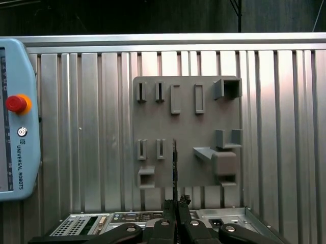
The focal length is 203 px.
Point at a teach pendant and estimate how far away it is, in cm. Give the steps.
Position in the image: (15, 127)
Endpoints: (20, 42), (20, 199)
Size in pixels = 199 - 42 = 157 px
Actual size: about 28.6 cm
Depth = focal length * actual size / size in pixels = 203 * 28.6 / 157 = 37.0 cm
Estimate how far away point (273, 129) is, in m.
0.405
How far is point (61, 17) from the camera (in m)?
1.199
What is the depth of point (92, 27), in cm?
120.7
